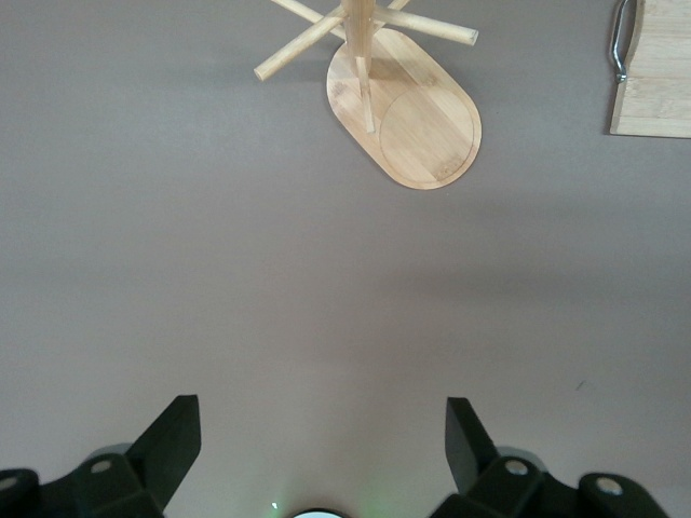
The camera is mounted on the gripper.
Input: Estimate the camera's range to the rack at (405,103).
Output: About 521 mm.
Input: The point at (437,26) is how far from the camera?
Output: About 286 mm.
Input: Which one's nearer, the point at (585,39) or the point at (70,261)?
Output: The point at (585,39).
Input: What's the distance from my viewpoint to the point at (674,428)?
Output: About 632 mm.
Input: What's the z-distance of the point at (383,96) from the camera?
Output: About 520 mm.
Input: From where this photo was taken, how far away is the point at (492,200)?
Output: About 557 mm.
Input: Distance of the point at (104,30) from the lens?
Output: About 520 mm.
